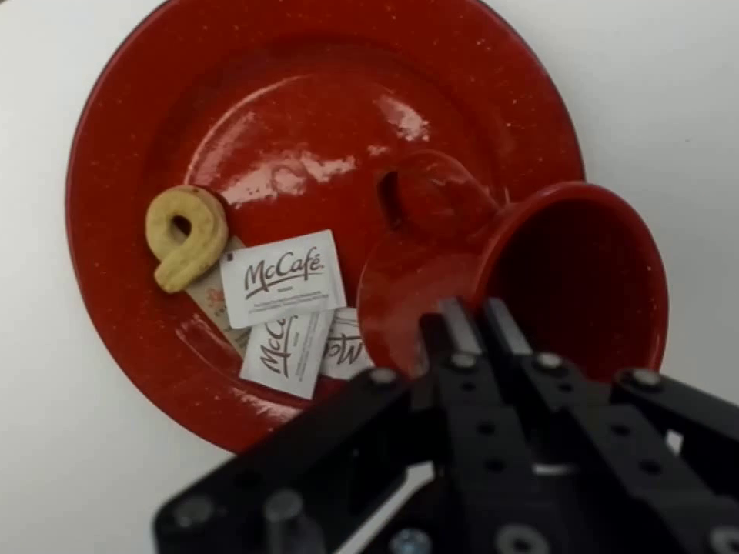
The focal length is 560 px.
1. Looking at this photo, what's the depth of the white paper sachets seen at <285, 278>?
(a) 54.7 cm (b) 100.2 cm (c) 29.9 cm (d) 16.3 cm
(c) 29.9 cm
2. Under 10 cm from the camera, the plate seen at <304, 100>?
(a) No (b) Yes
(a) No
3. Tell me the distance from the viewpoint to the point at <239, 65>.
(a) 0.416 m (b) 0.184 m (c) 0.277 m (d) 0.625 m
(c) 0.277 m
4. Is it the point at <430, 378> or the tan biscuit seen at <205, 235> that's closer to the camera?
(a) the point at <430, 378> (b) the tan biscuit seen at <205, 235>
(a) the point at <430, 378>
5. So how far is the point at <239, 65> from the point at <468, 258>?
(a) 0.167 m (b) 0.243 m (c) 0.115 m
(a) 0.167 m
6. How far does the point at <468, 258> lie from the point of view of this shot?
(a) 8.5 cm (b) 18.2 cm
(b) 18.2 cm
